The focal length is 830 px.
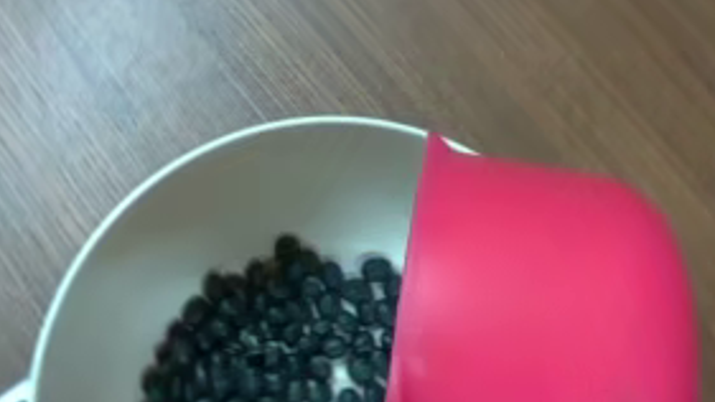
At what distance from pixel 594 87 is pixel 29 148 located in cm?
25.2

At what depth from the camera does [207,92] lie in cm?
36.3

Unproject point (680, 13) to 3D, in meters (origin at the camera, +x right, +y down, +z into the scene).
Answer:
(0.159, -0.092, 0.399)

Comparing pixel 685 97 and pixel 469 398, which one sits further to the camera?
pixel 685 97

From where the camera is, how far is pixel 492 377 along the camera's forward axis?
10.5cm

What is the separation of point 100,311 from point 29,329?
9.8 centimetres

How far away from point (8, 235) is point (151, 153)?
65mm

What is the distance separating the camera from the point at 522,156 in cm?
36.7

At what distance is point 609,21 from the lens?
395mm

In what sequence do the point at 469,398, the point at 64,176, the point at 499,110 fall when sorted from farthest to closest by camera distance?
the point at 499,110
the point at 64,176
the point at 469,398

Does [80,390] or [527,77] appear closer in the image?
[80,390]

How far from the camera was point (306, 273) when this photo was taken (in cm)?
29.4

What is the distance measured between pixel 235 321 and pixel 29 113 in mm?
142

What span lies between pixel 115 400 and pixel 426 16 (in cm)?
22.4

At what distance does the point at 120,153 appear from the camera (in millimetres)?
350

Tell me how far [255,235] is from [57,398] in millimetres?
87

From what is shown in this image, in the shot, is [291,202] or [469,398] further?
[291,202]

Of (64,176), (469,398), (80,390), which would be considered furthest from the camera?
(64,176)

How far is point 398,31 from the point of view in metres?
0.382

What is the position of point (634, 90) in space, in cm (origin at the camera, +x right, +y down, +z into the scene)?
(13.0, -5.2, 38.3)

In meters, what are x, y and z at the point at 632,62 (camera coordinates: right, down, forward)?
(0.131, -0.066, 0.388)

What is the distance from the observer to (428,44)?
0.381 m

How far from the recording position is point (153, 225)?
0.814 feet
